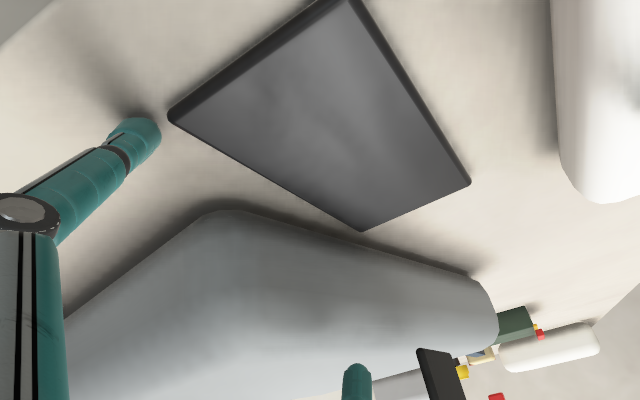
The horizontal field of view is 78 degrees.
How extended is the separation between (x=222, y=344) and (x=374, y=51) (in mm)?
151

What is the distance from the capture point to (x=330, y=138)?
190mm

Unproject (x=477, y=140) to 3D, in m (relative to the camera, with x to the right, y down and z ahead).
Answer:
(0.093, -0.035, 0.233)

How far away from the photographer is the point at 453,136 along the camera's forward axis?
0.735 feet

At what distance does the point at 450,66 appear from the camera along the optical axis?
175mm

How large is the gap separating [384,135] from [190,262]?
0.12m

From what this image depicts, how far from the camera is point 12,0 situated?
0.14 meters

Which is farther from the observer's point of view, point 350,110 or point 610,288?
point 610,288

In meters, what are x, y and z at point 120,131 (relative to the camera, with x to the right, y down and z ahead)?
(-0.072, -0.025, 0.142)

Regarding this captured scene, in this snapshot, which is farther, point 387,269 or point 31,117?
point 387,269

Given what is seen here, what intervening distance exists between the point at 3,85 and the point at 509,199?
324 mm

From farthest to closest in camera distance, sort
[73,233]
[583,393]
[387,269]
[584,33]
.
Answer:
1. [583,393]
2. [387,269]
3. [73,233]
4. [584,33]

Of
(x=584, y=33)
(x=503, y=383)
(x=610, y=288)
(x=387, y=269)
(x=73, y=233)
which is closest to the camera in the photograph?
(x=584, y=33)

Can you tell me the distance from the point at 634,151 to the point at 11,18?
250 millimetres

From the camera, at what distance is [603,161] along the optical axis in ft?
0.61

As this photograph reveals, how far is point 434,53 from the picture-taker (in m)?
0.17

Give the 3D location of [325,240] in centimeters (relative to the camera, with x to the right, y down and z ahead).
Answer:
(0.4, 2.8, 27.1)

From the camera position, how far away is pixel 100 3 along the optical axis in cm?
12.2

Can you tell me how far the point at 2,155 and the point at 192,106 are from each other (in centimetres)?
8.8

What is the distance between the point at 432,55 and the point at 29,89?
0.517 ft

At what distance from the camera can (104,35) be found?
5.16 inches

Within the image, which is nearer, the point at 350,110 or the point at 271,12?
the point at 271,12

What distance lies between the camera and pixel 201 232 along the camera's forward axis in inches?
8.38
